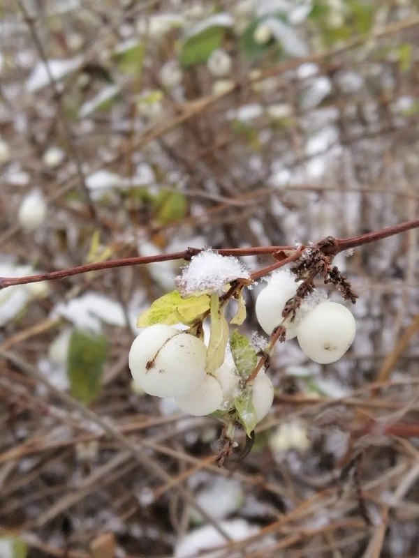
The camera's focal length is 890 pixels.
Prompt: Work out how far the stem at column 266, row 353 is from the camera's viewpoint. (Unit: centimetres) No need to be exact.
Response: 15 centimetres.

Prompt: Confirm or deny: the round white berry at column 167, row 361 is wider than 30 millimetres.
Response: No.

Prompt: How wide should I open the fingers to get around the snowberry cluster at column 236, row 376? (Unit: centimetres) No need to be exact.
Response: 4 centimetres.

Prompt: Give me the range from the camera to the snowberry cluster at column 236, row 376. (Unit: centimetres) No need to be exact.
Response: 15 centimetres.

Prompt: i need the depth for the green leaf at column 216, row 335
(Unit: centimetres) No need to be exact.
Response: 15 centimetres.

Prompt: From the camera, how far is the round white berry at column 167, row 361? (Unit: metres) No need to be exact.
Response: 0.14 metres.

